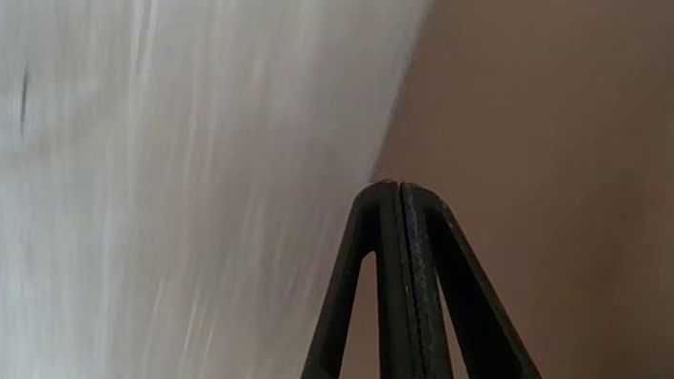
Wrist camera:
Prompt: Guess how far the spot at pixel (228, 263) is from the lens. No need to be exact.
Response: Roughly 20 centimetres from the viewpoint.

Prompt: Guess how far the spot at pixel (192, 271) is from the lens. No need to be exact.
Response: Roughly 19 centimetres from the viewpoint.

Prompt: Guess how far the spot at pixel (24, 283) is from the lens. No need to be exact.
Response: Roughly 18 centimetres from the viewpoint.

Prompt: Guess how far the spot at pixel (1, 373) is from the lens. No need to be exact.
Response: Roughly 20 centimetres from the viewpoint.

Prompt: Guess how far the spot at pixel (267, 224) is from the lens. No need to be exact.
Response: Roughly 19 centimetres from the viewpoint.

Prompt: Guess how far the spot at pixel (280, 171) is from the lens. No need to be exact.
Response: Roughly 18 centimetres from the viewpoint.

